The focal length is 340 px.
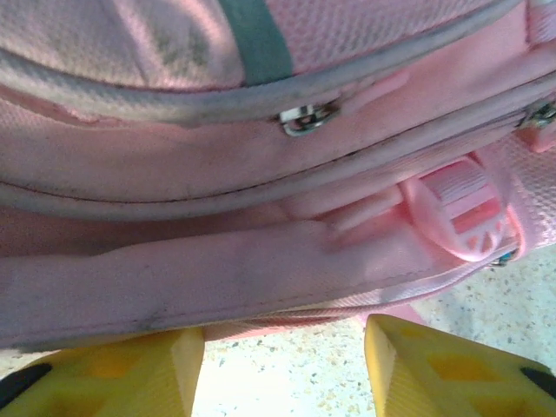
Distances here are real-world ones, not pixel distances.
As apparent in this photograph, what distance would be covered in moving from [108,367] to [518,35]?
0.399 ft

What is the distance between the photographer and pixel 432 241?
0.099m

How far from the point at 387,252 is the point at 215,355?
7.9cm

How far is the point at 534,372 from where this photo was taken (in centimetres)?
6.1

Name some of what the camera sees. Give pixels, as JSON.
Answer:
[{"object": "padded pink strap", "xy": [218, 278]}]

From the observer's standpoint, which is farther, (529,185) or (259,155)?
(529,185)

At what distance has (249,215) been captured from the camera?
0.088m

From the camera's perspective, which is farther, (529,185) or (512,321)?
(512,321)

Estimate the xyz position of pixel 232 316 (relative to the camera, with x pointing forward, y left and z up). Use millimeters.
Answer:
(70, 10, -23)

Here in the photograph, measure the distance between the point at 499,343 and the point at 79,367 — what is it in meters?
0.213

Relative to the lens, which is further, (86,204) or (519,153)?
(519,153)

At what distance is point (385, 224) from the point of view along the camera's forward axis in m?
0.096

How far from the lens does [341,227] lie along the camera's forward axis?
3.60 inches

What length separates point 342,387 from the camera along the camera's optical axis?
0.150 meters

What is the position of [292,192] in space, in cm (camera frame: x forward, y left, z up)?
(8.6, -0.4, 0.4)

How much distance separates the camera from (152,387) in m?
0.061

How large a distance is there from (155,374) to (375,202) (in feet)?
0.224

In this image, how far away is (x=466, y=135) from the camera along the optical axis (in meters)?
0.095
